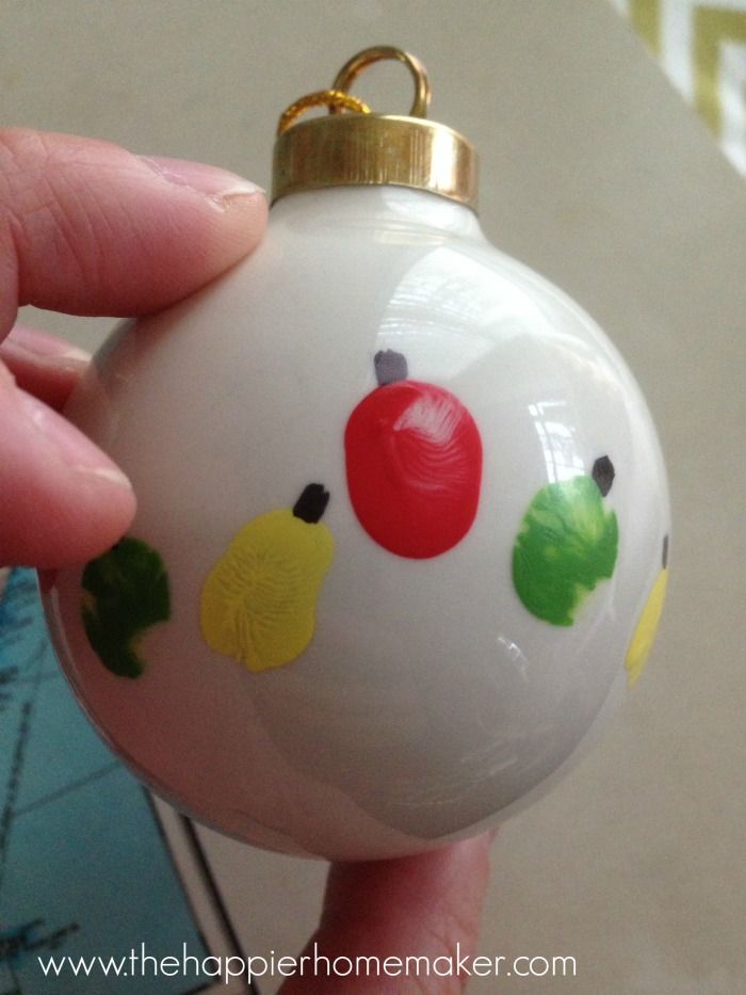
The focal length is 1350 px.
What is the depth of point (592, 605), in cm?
14.8
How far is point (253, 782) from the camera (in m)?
0.148
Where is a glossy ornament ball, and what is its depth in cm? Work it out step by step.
Position in the image: (367, 532)
Opposite edges: (287, 847), (447, 202)
Apparent size = √((447 − 287)² + (847 − 202)²) = 665 px
Real size ≈ 7.1 cm
Depth = focal length × real size ÷ apparent size = 1350 × 7.1 ÷ 665 = 14.4 cm
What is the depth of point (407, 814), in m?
0.151
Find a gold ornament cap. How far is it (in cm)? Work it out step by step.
Position in the image: (372, 141)
Opposite edges: (278, 132), (474, 149)
Apparent size = √((474 − 278)² + (149 − 132)²) = 197 px
Real size ≈ 2.4 cm
Depth = focal length × real size ÷ apparent size = 1350 × 2.4 ÷ 197 = 16.4 cm
